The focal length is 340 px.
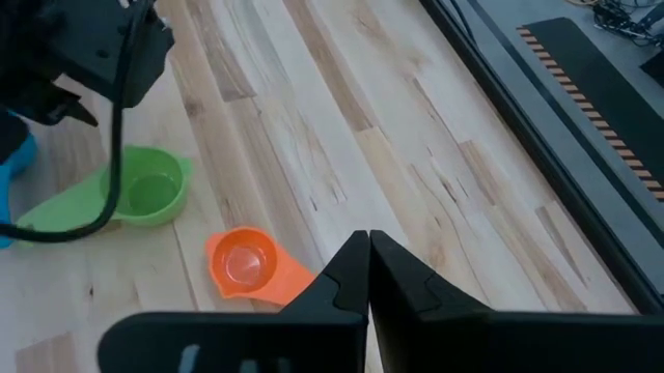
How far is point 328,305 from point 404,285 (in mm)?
17

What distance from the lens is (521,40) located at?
202.6 centimetres

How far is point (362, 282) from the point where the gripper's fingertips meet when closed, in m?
0.04

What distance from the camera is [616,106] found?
1943 millimetres

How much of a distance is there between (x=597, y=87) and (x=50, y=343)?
258.7cm

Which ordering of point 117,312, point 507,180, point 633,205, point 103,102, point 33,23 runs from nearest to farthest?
point 33,23 < point 117,312 < point 103,102 < point 507,180 < point 633,205

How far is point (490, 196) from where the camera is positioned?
0.41m

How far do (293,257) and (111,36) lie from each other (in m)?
0.23

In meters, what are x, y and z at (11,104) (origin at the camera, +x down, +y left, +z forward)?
(-0.053, 0.202, 0.206)

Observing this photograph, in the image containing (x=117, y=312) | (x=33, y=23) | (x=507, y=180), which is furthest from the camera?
(x=507, y=180)

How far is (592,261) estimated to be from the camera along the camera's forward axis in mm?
404

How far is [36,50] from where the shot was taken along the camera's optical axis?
19.7 cm

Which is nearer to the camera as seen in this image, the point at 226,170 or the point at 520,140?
the point at 226,170

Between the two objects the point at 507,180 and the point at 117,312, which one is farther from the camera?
the point at 507,180

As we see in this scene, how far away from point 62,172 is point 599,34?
9.761ft

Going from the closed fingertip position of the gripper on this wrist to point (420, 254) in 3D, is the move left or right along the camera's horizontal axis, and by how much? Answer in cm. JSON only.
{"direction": "right", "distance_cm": 8.1}

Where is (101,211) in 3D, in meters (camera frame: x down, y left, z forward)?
(0.021, 0.212, 0.297)

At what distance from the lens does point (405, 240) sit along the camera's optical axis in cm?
36.7

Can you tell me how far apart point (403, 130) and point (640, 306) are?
0.35 m

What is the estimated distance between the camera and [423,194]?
39.7 cm

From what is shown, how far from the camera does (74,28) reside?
0.19 m

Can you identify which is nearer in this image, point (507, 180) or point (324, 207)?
point (324, 207)

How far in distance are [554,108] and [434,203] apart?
6.107 ft

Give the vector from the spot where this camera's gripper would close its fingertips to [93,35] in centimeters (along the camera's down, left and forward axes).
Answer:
(-11.0, 15.6, 8.8)

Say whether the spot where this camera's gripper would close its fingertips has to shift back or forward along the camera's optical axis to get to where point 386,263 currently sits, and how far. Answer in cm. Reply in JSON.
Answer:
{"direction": "back", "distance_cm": 3.0}

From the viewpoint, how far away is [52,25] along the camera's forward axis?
188 mm

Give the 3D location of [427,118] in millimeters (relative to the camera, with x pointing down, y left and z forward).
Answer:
(-94, -122, 449)
